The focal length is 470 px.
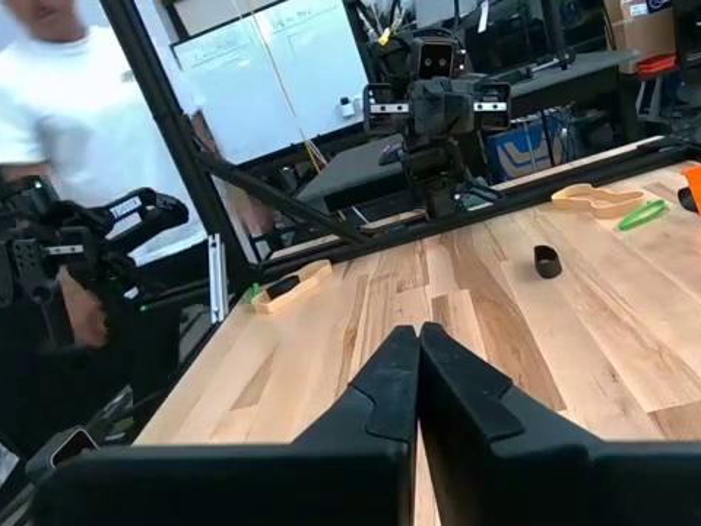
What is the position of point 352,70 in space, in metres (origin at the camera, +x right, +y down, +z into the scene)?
(0.019, -1.276, 3.170)

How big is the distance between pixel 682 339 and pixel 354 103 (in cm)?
313.6

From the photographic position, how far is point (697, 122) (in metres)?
2.89

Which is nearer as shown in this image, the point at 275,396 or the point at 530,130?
the point at 275,396

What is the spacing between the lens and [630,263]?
0.47 m

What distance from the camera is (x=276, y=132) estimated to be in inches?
135.44

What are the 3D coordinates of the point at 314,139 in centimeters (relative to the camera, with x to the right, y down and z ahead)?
(-24.7, -87.2, 339.3)

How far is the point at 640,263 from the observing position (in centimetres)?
45.8

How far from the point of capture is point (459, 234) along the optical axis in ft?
2.33

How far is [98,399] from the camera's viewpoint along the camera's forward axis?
258.3 centimetres

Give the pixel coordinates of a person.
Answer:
(60, 146)

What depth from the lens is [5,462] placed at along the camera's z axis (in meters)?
2.12

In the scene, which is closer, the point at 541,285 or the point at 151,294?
the point at 541,285

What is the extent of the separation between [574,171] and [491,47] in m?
0.87

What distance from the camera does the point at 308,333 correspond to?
57.7 centimetres

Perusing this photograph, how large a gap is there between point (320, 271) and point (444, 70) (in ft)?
1.12

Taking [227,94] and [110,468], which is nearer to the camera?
[110,468]

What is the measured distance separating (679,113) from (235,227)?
3195mm
